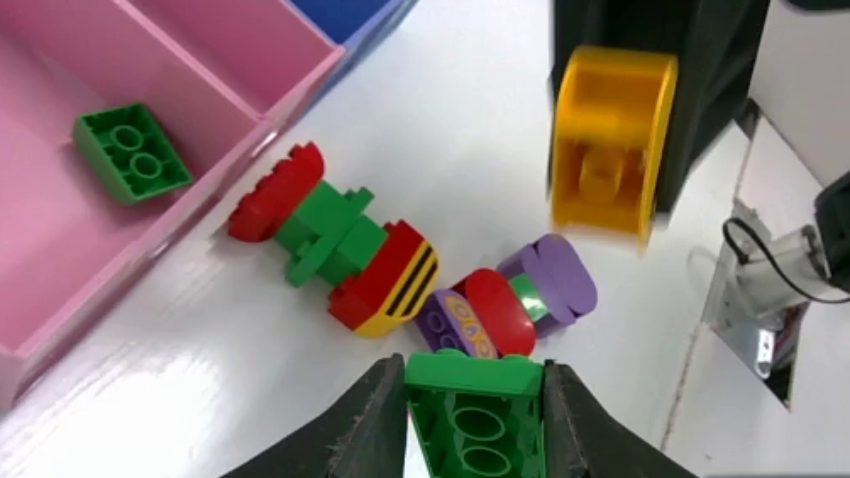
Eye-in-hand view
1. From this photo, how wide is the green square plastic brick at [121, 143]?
Roughly 3.6cm.
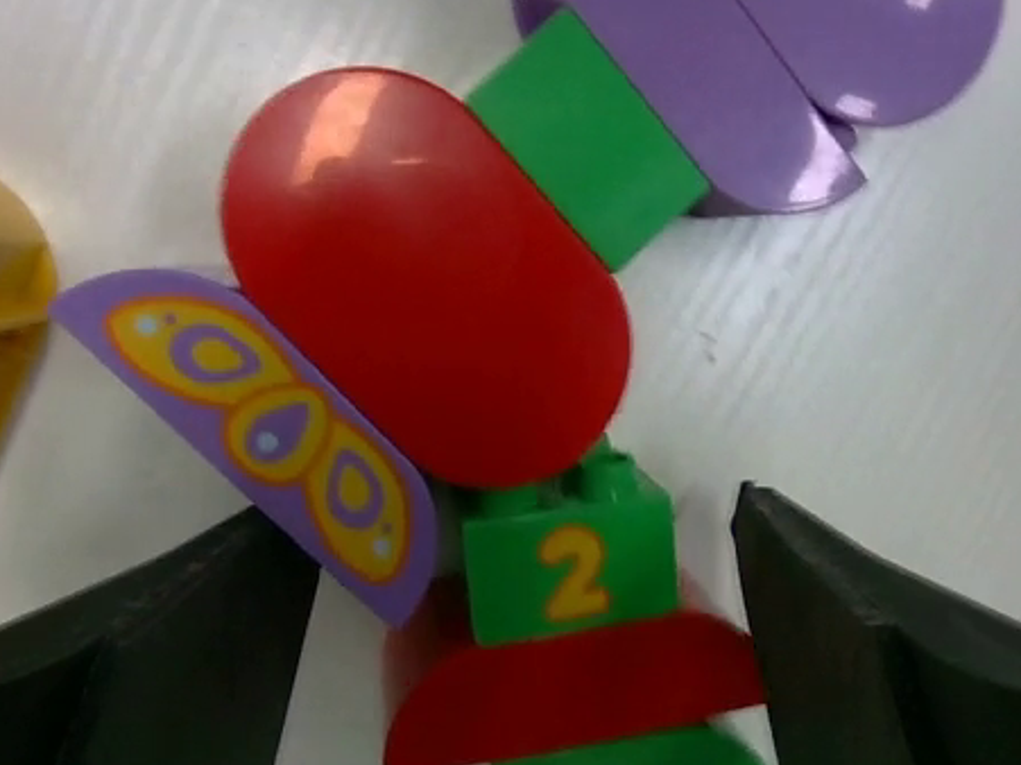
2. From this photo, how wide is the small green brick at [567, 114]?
Roughly 1.9cm.
